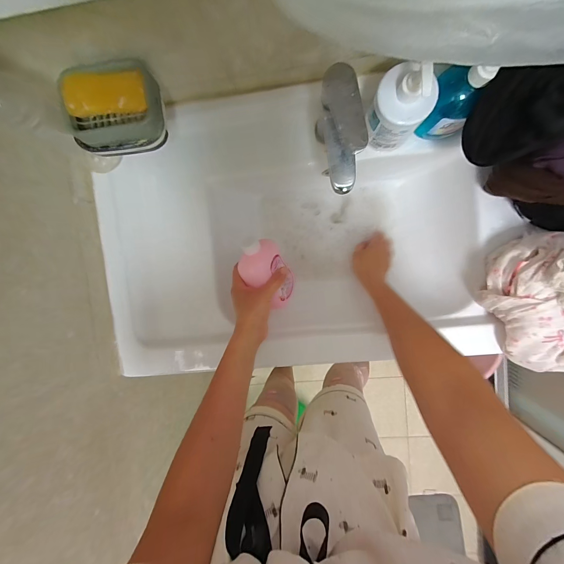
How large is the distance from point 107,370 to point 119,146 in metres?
0.383

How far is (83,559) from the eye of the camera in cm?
40.2

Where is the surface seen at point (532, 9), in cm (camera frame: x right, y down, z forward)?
(12.8, -14.0, 13.8)

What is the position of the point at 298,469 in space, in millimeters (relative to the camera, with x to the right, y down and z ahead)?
(24, 277, 397)

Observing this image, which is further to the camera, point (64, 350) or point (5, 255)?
point (64, 350)

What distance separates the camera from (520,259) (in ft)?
1.342

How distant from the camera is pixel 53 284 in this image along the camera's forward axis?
408 millimetres

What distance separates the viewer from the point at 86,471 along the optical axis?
42.4 centimetres

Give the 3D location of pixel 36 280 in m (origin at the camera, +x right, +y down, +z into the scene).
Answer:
(-0.349, -0.002, 0.381)

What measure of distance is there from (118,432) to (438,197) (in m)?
0.754

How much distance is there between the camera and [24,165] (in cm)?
37.9

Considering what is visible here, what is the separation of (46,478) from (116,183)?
47.8 centimetres

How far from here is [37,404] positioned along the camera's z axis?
1.183 feet

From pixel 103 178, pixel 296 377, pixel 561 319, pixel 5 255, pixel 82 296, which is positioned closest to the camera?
pixel 5 255

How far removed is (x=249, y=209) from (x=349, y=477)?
0.508 m

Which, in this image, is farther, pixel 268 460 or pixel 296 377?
pixel 296 377

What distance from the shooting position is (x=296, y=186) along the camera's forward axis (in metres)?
0.570

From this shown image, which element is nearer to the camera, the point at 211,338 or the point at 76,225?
the point at 76,225

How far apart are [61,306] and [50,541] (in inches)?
12.52

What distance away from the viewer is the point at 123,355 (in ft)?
1.693

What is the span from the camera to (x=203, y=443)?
32.7 cm

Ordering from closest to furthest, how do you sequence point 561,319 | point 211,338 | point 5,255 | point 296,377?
point 5,255, point 561,319, point 211,338, point 296,377

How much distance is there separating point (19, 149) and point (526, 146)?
2.165 feet
